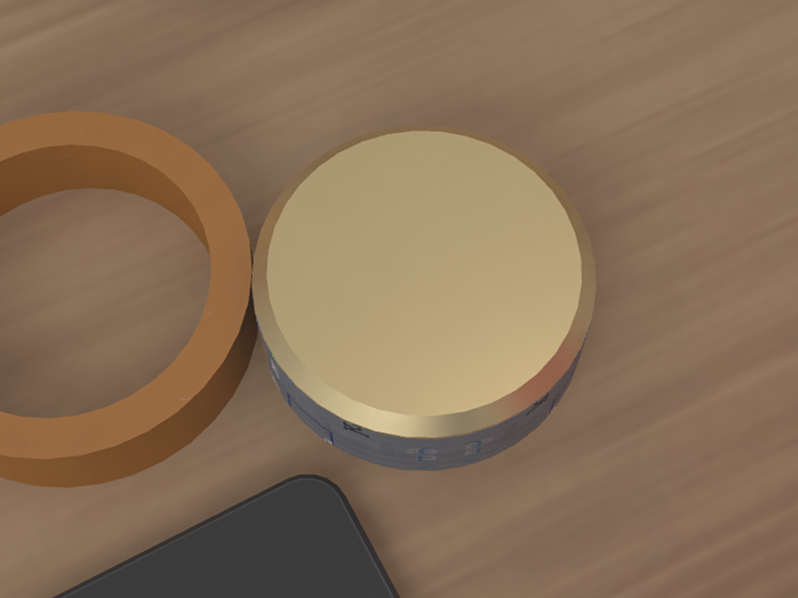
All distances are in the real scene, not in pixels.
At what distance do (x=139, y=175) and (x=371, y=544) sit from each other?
0.386 ft

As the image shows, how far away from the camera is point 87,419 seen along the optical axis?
1.130 ft

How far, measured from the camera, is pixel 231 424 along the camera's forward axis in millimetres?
369

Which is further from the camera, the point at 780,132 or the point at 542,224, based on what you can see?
the point at 780,132

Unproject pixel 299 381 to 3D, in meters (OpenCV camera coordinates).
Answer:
(-0.024, 0.020, 0.340)

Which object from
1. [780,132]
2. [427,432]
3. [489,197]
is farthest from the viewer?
[780,132]

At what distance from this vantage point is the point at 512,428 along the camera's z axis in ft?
1.137

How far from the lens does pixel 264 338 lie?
0.345 m

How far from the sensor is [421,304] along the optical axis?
34.5cm

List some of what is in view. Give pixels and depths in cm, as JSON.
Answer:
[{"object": "can", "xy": [423, 296], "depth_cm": 34.6}]

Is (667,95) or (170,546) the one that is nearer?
(170,546)

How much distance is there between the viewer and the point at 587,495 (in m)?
0.362

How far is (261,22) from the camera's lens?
1.377 ft

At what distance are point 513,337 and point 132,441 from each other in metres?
0.095

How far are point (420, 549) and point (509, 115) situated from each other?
129 millimetres

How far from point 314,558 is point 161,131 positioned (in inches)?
4.70

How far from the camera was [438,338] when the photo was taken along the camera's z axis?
34.1 cm

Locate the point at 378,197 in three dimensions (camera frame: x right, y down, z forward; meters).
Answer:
(-0.005, -0.025, 0.357)
